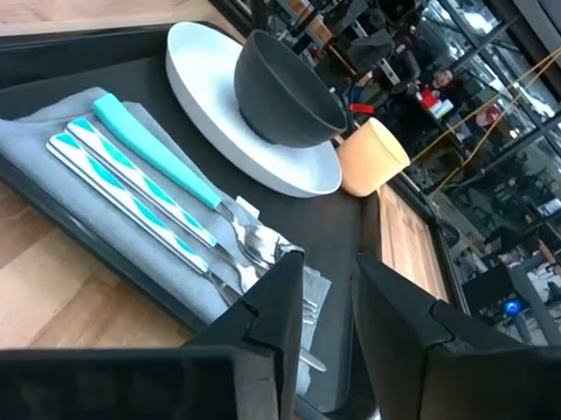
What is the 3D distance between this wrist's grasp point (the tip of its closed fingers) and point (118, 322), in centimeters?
14.6

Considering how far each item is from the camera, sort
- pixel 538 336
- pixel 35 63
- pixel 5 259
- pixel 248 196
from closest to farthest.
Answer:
pixel 5 259 → pixel 35 63 → pixel 248 196 → pixel 538 336

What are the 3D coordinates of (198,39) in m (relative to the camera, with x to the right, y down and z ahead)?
(-0.095, -0.199, 0.447)

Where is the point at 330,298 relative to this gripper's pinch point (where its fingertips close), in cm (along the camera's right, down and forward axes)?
(3.1, 6.5, 25.3)

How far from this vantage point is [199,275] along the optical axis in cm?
25.7

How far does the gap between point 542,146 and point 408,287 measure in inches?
146.25

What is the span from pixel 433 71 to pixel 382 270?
353.5cm

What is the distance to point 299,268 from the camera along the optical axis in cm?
9.4

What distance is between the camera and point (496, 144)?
3173 mm

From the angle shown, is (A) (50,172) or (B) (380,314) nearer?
(B) (380,314)

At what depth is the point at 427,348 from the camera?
0.059 m

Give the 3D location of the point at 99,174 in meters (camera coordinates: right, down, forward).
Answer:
(-0.111, -0.022, 0.240)

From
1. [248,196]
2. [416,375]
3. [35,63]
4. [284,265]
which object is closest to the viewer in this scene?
[416,375]

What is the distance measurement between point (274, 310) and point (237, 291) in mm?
205

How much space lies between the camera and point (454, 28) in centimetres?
301.9

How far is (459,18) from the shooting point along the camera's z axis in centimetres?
296.2

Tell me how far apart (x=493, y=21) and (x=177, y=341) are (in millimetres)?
3531

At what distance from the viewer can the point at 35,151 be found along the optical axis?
223 millimetres

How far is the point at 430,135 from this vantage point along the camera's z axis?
333.8 cm

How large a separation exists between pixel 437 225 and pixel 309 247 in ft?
1.489

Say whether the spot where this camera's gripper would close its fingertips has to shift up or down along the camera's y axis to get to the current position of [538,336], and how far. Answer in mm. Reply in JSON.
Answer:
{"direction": "down", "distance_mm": 882}

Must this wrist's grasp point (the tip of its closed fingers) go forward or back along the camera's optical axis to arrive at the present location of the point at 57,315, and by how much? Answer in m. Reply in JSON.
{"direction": "forward", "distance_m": 0.078}

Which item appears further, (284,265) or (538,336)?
(538,336)

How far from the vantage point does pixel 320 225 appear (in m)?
0.431

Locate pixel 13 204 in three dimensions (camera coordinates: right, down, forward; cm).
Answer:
(-14.0, -0.3, 20.5)

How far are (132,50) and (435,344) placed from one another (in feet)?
1.238
